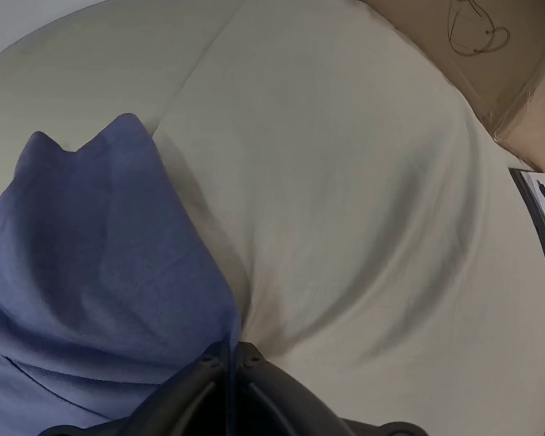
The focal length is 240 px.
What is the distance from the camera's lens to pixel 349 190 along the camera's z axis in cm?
13.6

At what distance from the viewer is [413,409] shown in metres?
0.087

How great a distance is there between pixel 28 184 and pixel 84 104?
8.8 centimetres

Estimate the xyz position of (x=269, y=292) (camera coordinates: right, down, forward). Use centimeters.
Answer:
(-0.1, 3.3, 10.4)

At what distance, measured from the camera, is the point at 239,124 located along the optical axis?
0.148 metres

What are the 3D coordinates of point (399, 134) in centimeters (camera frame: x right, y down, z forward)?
(10.2, -6.7, 17.2)

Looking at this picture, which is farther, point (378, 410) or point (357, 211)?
point (357, 211)

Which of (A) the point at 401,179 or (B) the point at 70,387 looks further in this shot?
(A) the point at 401,179

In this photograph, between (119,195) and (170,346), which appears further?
(119,195)

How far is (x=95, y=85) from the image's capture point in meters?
0.161

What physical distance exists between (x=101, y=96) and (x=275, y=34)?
0.199m

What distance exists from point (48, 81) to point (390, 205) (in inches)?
14.26

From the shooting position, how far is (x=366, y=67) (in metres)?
0.221

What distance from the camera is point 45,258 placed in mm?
99

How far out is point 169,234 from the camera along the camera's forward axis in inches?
4.62

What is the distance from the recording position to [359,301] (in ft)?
0.354

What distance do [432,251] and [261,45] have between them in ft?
0.767

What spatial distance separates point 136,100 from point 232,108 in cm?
7.6

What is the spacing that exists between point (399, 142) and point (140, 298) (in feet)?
0.664

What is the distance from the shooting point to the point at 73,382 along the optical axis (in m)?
0.085

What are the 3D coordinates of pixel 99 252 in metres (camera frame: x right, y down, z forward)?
(-0.099, 0.018, 0.114)
